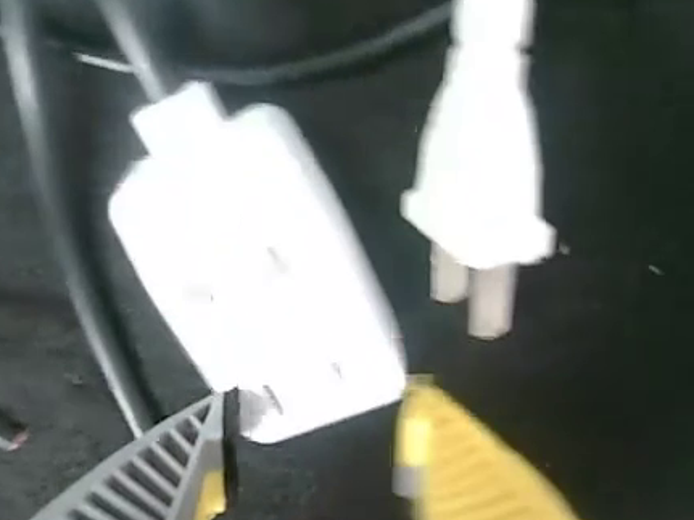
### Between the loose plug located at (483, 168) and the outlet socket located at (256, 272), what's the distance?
3.7 cm

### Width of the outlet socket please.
3.4 cm

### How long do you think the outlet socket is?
5.9 cm

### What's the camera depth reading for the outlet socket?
11.5 cm

